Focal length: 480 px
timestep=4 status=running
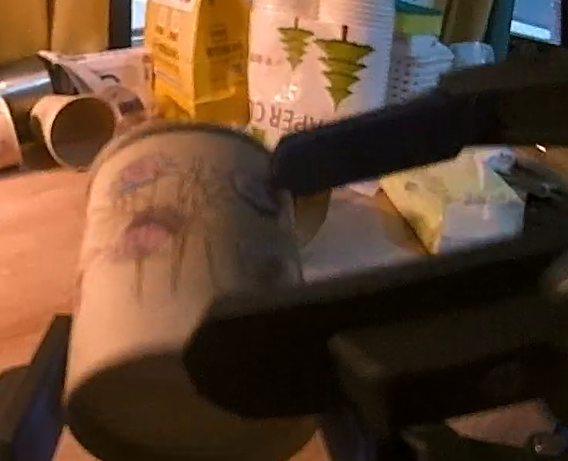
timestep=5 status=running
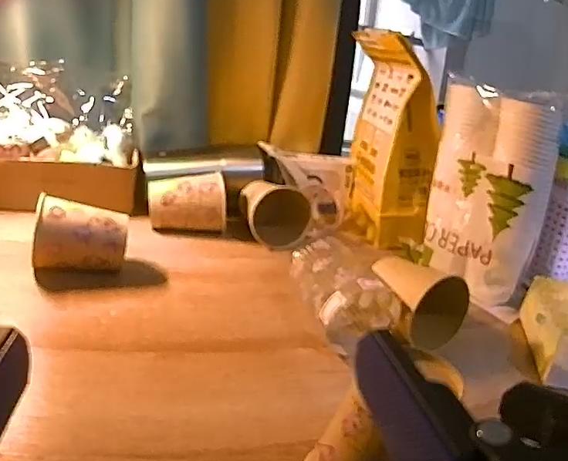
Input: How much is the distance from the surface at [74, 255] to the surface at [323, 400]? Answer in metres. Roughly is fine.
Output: 0.24 m
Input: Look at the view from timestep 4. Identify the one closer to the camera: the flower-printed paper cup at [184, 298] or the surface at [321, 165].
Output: the flower-printed paper cup at [184, 298]
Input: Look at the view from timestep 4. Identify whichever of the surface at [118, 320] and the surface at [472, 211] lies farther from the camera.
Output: the surface at [472, 211]
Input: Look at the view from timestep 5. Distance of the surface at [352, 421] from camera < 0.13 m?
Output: no
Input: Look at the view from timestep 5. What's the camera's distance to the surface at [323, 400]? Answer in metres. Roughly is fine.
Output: 0.31 m
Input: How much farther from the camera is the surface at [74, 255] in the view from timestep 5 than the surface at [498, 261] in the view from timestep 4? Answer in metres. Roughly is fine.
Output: 0.33 m
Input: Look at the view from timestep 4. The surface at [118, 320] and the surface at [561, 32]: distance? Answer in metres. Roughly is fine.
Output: 1.94 m
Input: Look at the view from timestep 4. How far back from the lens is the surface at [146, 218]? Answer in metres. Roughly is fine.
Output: 0.10 m
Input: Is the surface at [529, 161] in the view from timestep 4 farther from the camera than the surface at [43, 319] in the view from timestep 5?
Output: yes
